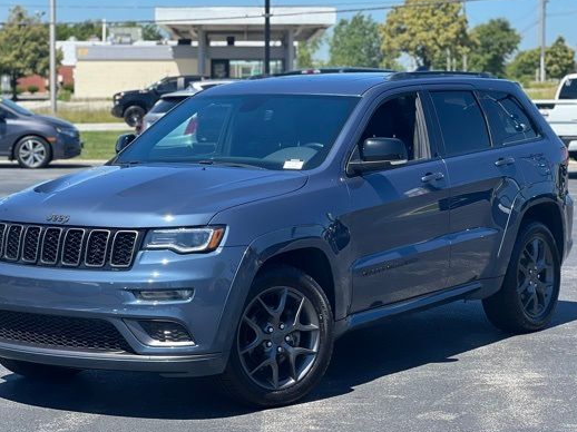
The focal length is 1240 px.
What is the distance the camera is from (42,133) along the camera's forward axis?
25.2 metres

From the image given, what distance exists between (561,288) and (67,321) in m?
5.65

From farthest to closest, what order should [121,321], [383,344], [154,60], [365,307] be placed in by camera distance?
[154,60], [383,344], [365,307], [121,321]

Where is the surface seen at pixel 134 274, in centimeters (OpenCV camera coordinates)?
(-75, 28, 600)

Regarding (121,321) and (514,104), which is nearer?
(121,321)

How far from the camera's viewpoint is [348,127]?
7.21 meters

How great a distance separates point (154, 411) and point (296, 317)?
898 mm

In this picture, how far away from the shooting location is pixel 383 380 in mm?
7284

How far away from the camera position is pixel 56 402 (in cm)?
676

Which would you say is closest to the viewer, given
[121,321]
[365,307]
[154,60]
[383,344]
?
[121,321]

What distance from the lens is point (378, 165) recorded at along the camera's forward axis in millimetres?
7160

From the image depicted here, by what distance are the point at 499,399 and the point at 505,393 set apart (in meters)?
0.14

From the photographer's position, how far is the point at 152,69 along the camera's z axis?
78.5 metres

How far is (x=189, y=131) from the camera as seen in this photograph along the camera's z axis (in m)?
7.71

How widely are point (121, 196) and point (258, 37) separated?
61257 millimetres

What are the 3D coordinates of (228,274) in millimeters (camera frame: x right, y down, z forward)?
(-293, 288, 6107)

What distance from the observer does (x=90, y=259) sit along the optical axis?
6123 millimetres

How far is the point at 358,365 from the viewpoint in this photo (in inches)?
303

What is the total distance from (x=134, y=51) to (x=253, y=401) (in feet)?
243

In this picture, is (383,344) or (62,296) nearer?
(62,296)

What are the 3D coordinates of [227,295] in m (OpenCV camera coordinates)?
(-0.30, 0.39, 6.11)

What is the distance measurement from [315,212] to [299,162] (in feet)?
1.54

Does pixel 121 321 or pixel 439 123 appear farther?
pixel 439 123
